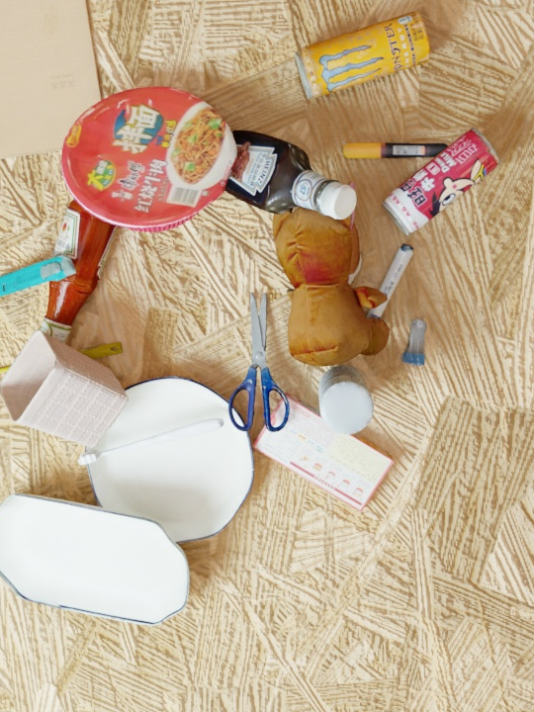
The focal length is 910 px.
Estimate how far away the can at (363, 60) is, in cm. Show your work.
Edge pixels: (299, 75), (427, 34)
Real size ≈ 15.2 cm
Size in the image = √((427 - 299)² + (75 - 34)²) = 134 px
Distance = focal length · real size / size in the image = 910 · 15.2 / 134 = 103.2 cm
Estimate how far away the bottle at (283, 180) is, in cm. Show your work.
Edge pixels: (234, 163), (356, 201)
Real size ≈ 14.1 cm
Size in the image = √((356 - 234)² + (201 - 163)²) = 128 px
Distance = focal length · real size / size in the image = 910 · 14.1 / 128 = 100.2 cm
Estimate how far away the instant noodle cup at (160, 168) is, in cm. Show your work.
Edge pixels: (61, 157), (237, 157)
Real size ≈ 19.9 cm
Size in the image = 237 - 61 = 176 px
Distance = focal length · real size / size in the image = 910 · 19.9 / 176 = 102.9 cm
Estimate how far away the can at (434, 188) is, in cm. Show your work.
Edge pixels: (393, 220), (488, 143)
Real size ≈ 14.1 cm
Size in the image = √((488 - 393)² + (220 - 143)²) = 122 px
Distance = focal length · real size / size in the image = 910 · 14.1 / 122 = 105.2 cm
